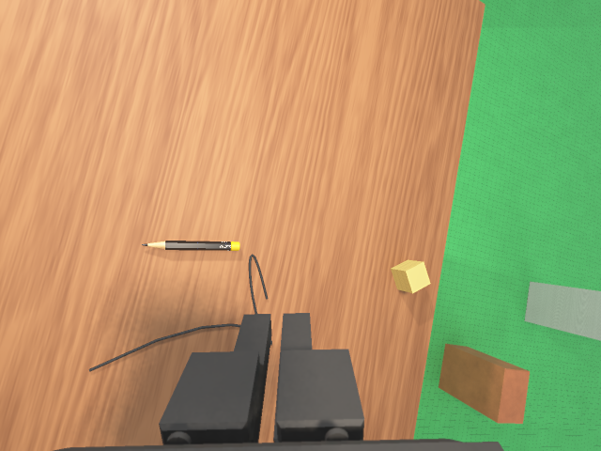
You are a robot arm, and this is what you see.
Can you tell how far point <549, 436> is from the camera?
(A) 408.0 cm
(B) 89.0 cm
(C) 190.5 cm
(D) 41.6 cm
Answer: (C) 190.5 cm
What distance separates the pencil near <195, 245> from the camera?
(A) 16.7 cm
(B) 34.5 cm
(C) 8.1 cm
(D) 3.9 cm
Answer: (B) 34.5 cm
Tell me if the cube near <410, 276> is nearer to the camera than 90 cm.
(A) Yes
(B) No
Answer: (A) Yes
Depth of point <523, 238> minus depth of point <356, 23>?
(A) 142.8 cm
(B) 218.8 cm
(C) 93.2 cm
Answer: (A) 142.8 cm
